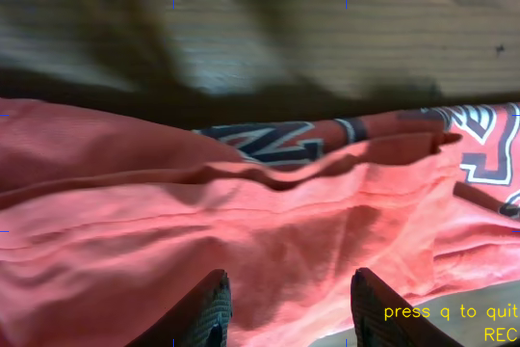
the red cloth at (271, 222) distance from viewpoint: 5.2 in.
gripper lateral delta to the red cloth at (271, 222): 0.3 in to the left.
